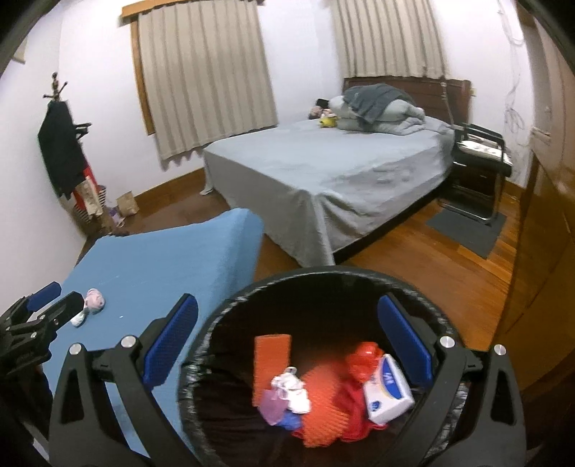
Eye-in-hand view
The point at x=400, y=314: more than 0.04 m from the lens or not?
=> yep
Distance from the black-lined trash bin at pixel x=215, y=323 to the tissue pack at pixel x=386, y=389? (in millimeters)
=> Straight line: 248 mm.
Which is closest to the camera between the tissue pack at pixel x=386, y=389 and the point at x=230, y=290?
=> Looks like the tissue pack at pixel x=386, y=389.
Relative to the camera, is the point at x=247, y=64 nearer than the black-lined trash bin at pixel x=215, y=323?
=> nope
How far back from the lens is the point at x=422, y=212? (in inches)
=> Roughly 51.3 in.
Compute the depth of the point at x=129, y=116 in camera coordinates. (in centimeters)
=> The camera is 168.5 cm from the point at x=129, y=116.
